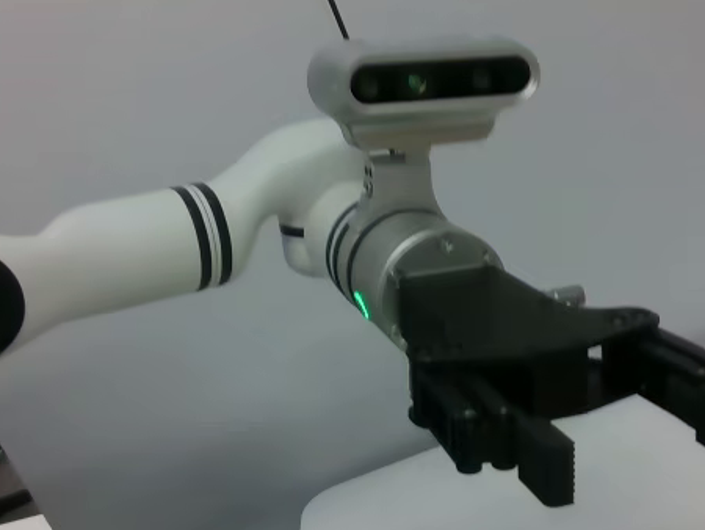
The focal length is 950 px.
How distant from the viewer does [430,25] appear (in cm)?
70.3

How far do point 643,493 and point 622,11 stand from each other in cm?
34.9

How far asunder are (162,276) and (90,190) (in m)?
0.302

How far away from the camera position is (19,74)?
27.91 inches

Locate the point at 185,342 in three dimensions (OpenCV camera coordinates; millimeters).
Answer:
(-137, 64, 786)

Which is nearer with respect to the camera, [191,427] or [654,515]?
[654,515]

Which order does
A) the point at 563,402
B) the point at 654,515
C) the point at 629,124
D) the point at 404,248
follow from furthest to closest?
the point at 629,124 > the point at 654,515 > the point at 404,248 > the point at 563,402

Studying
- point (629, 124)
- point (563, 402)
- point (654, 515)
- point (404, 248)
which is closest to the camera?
point (563, 402)

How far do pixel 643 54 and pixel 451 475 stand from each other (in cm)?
35.9

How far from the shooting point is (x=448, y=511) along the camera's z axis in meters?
0.708

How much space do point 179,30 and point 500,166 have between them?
0.856ft

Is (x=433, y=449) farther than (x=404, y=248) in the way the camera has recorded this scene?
Yes

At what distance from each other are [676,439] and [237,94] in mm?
409

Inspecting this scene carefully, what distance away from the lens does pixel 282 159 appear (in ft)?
1.627

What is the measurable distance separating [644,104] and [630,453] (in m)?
0.267

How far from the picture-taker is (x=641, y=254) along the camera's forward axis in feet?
2.530

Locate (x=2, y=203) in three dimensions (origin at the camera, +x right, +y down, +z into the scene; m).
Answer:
(-0.265, -0.047, 0.740)

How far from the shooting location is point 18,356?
78.0 centimetres

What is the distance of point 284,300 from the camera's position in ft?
2.550

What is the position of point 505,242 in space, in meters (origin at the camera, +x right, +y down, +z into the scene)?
(0.124, -0.019, 0.765)

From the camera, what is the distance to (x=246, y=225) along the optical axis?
1.603 ft

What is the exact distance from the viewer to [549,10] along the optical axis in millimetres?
701
